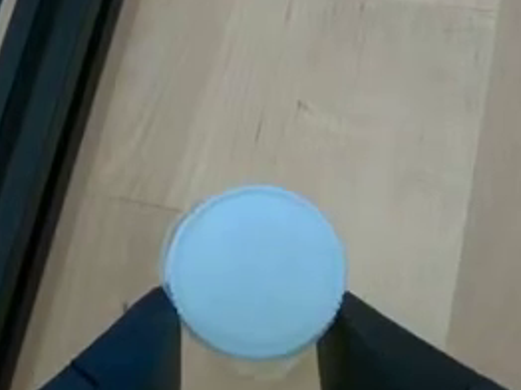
<question>I'm wondering whether the white-capped bottle is less wide than 1.1 centimetres. Answer yes or no.</question>
<answer>no</answer>
<question>the depth at the white-capped bottle? (Unit: centimetres) Round it. Write numbers in words.</question>
<answer>ten centimetres</answer>
